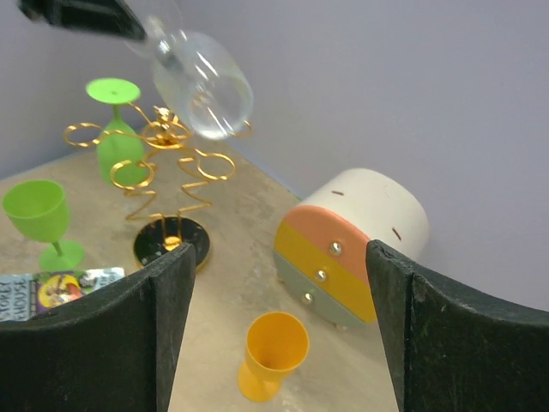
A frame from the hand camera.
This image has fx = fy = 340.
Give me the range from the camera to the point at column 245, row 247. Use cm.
74.4 centimetres

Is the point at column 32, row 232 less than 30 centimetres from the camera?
no

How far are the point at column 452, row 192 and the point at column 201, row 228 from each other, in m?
0.512 metres

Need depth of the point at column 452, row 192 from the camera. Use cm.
63.8 centimetres

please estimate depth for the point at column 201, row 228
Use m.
0.728 metres

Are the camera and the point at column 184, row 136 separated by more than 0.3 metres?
yes

